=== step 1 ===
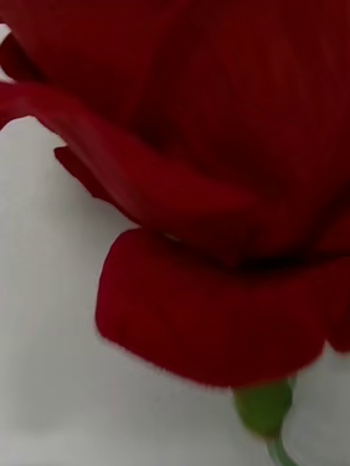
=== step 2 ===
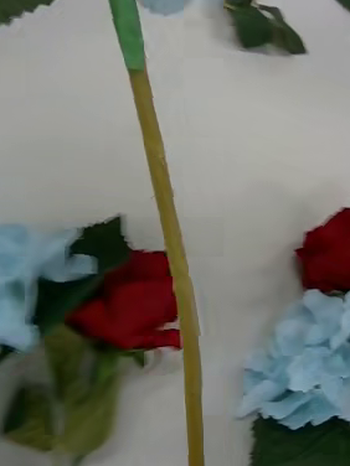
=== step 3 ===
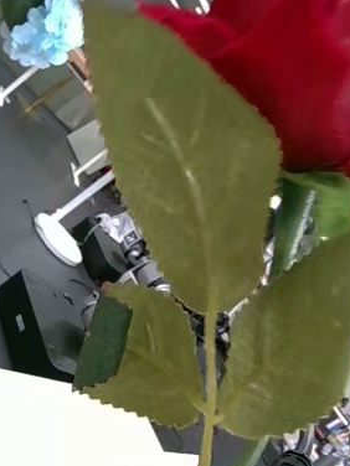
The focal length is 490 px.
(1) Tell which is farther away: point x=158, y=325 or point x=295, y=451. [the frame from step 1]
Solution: Point x=295, y=451
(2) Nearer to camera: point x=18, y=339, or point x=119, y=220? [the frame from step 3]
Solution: Point x=18, y=339
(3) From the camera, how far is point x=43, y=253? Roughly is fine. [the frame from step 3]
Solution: 3196 mm
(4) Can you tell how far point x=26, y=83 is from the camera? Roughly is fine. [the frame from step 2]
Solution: 354 mm
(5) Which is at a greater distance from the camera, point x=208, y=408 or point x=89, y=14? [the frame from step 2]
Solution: Point x=89, y=14
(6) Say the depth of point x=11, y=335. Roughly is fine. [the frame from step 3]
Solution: 2176 mm
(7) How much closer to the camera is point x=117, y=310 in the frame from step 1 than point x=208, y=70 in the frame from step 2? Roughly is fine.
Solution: 361 mm
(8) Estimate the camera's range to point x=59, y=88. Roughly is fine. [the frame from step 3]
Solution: 5759 mm
